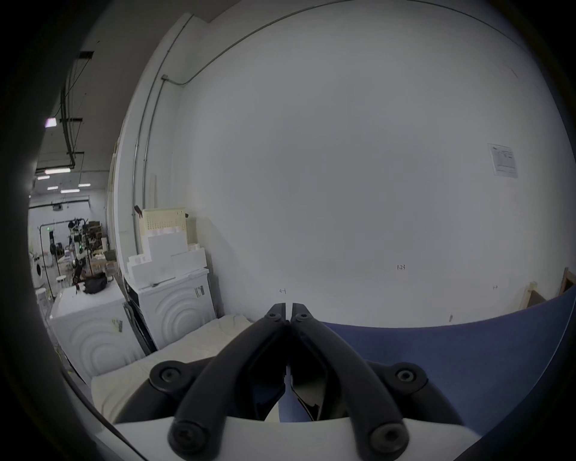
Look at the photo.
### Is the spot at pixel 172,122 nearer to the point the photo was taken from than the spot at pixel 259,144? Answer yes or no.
No

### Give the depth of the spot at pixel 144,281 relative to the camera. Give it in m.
~0.754 metres

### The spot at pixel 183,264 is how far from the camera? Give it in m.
~1.030 metres

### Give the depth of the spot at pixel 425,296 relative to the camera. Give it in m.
~0.595 metres

